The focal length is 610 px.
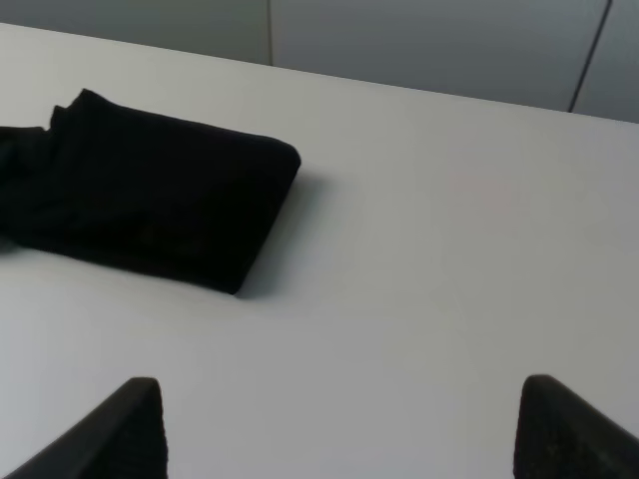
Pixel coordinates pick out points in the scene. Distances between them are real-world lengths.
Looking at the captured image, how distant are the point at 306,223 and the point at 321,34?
37.8cm

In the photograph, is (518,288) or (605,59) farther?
(605,59)

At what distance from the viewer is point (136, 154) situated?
52.2cm

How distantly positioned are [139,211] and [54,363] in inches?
5.20

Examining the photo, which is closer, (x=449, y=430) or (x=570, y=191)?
(x=449, y=430)

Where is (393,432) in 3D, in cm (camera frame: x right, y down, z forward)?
(4.6, 12.2, 38.7)

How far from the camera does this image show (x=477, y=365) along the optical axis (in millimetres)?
425

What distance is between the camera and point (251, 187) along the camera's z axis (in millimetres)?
502

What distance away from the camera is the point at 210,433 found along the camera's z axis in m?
0.380

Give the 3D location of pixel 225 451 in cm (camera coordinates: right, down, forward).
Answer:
(-5.9, 12.8, 37.2)

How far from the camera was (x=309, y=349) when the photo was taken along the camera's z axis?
0.424 metres

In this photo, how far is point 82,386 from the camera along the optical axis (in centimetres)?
39.5

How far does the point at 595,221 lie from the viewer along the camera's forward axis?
53.1cm

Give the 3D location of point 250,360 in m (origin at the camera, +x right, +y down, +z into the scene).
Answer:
(-0.049, 0.082, 0.415)

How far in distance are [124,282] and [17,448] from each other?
13.0cm

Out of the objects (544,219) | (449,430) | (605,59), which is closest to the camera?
(449,430)

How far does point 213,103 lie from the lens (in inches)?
24.31

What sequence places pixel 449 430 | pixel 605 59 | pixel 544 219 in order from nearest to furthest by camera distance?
pixel 449 430 < pixel 544 219 < pixel 605 59

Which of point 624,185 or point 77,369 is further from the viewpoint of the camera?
point 624,185

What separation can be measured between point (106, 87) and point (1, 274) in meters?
0.257

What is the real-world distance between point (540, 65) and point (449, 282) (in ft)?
1.320

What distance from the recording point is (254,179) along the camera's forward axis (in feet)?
1.663

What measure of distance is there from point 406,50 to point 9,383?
59.1 centimetres
